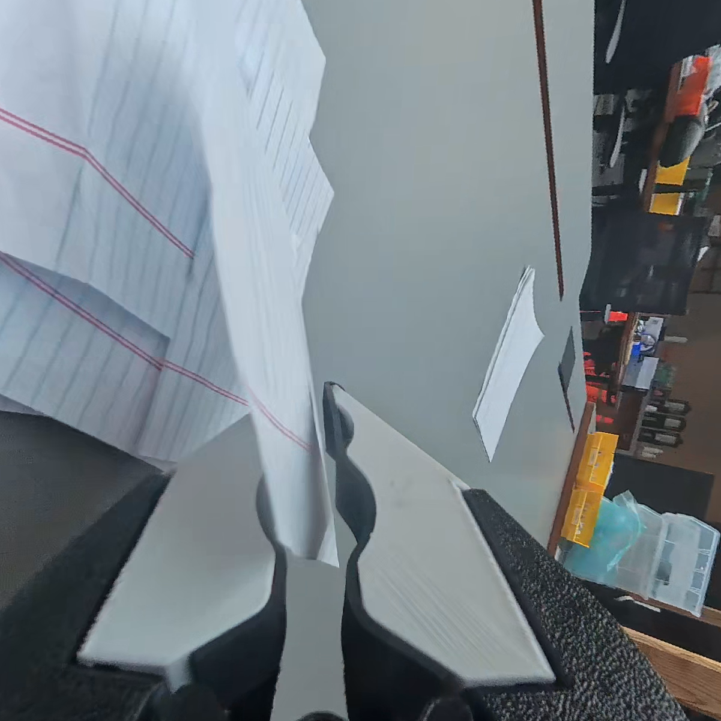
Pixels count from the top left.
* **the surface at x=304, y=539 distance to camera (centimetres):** 9.5
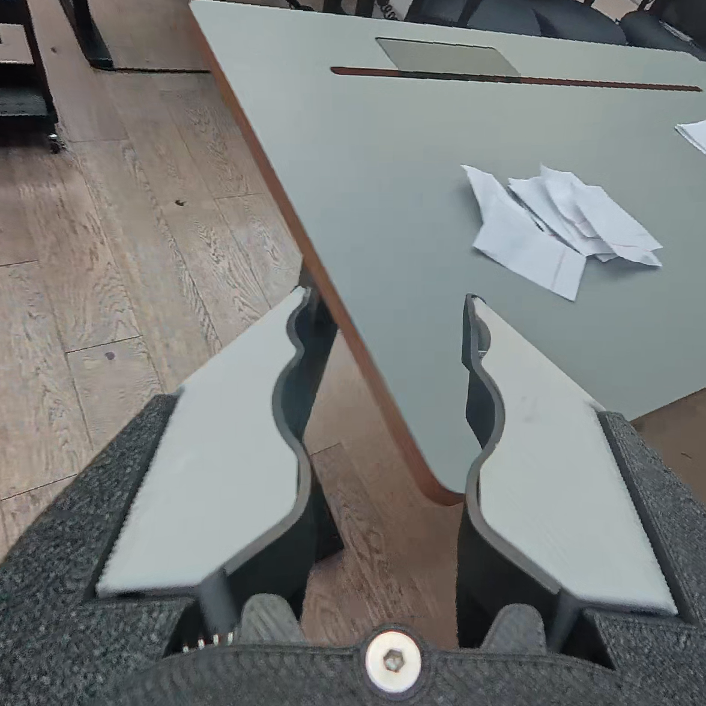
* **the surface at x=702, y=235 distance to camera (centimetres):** 66.2
